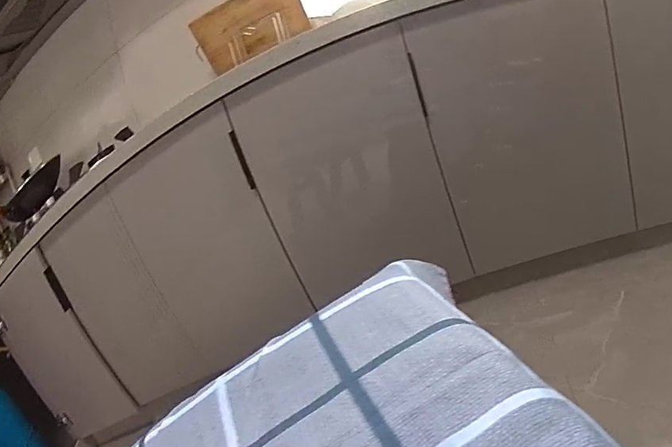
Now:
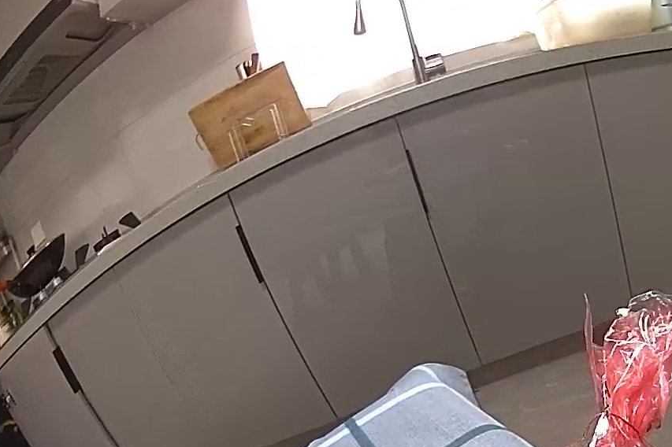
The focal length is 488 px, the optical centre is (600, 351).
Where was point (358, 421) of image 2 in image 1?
[321, 316]
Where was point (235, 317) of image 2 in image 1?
[224, 225]
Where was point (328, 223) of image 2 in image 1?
[323, 127]
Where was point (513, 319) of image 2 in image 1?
[510, 230]
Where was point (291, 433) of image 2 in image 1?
hidden
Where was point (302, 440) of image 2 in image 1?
hidden
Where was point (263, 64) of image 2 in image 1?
out of view
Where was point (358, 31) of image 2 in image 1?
out of view
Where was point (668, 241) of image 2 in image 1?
out of view
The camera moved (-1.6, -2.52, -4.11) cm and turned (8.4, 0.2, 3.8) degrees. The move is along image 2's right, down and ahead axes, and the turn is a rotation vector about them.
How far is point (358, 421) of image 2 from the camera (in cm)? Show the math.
In image 1: (321, 316)
Lens distortion: too large to triangulate
Depth ≈ 40.9 cm
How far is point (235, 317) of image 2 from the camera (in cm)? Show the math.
In image 1: (224, 225)
Lens distortion: too large to triangulate
Depth ≈ 92.8 cm
